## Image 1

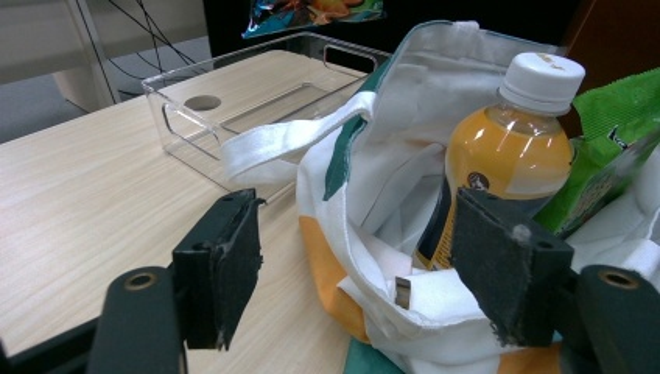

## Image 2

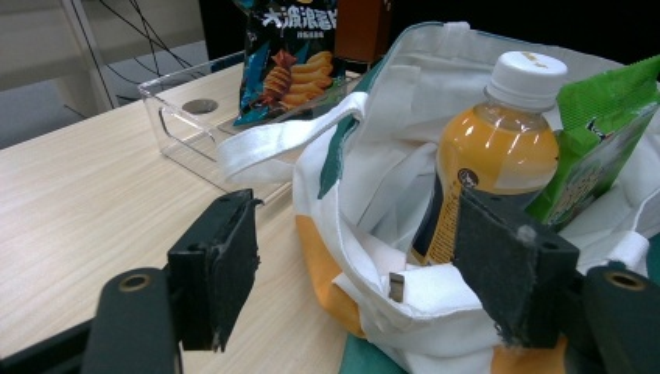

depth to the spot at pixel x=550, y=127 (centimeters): 18
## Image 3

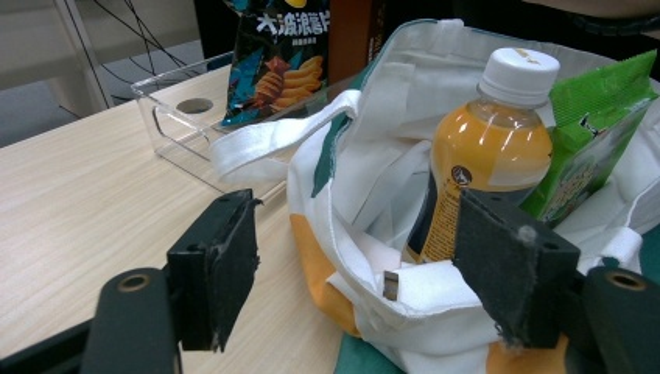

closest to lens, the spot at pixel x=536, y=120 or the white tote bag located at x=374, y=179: spot at pixel x=536, y=120
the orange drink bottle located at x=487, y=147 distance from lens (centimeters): 16
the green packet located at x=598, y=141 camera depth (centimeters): 18
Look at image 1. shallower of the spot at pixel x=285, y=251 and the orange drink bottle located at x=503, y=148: orange drink bottle located at x=503, y=148
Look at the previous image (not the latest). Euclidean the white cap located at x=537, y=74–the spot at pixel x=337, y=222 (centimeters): 11
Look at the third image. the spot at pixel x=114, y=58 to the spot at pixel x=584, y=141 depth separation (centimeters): 127
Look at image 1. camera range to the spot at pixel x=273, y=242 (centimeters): 28
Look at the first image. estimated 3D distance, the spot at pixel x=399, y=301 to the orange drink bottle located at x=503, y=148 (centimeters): 9
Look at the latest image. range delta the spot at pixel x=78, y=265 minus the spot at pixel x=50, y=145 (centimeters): -12
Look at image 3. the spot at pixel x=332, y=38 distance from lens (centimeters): 39
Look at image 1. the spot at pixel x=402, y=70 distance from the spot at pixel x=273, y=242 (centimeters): 18
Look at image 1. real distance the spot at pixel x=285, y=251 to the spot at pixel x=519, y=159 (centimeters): 18
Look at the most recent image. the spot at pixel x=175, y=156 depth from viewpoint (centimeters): 37
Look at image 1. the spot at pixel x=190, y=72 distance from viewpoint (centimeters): 41
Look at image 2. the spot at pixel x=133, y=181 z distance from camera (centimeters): 34
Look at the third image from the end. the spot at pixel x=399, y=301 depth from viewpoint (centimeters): 18
